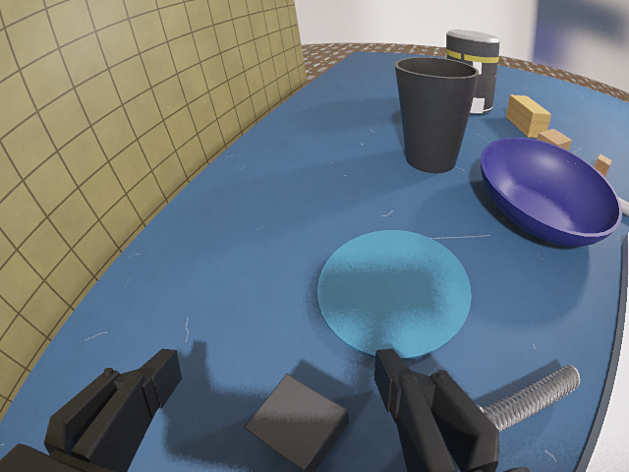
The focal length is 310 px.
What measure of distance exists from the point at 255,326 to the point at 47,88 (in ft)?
1.214

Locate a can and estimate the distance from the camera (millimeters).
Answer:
(480, 58), 300 millimeters

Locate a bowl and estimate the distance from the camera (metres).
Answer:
[549,192], 0.229 metres

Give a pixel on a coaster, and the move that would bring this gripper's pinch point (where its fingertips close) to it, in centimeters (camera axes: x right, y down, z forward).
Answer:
[394,294], offset (7.0, -3.1, 4.0)

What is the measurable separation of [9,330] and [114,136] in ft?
0.994

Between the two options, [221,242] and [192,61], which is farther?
[192,61]

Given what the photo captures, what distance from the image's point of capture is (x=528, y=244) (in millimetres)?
198

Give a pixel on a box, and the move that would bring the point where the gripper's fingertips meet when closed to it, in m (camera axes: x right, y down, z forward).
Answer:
(528, 115), offset (0.284, -0.215, 0.153)

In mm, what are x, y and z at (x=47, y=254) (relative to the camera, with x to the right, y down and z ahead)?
(-343, 23, 291)

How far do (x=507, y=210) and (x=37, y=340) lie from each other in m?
0.542

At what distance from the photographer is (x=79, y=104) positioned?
0.288 meters

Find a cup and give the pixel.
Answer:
(434, 109)

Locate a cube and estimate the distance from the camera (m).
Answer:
(299, 423), 0.112 m

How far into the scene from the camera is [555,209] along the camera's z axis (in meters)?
0.212

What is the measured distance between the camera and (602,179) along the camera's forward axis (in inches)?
7.37

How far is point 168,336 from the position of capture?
0.185 m

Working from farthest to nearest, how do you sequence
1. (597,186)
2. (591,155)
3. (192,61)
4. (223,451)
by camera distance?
(192,61), (591,155), (597,186), (223,451)

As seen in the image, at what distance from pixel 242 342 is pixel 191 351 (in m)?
0.035

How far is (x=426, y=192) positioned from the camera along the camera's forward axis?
10.04 inches

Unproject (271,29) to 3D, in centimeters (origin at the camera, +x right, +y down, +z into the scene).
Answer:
(-10.1, -48.6, 61.0)

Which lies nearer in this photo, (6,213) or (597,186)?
(597,186)

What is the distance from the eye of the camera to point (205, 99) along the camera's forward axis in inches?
19.69

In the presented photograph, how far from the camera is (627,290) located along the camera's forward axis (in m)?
0.138
